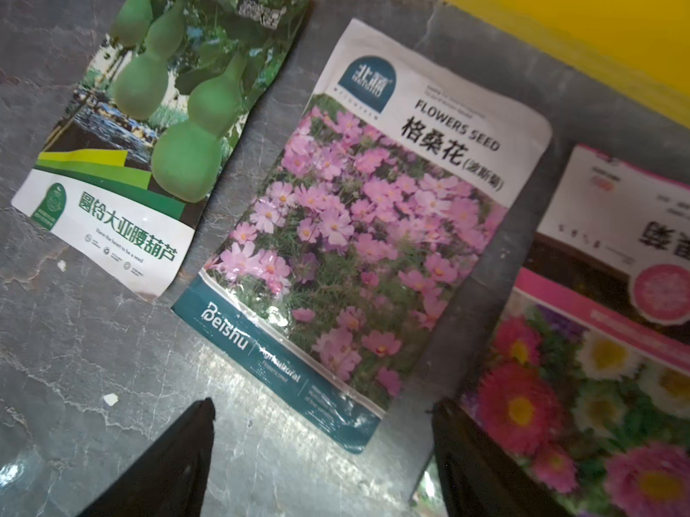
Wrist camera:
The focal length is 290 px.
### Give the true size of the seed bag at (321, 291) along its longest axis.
Approximately 16.8cm

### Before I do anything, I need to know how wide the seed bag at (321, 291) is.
Approximately 10.3cm

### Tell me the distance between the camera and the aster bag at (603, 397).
Approximately 12.3cm

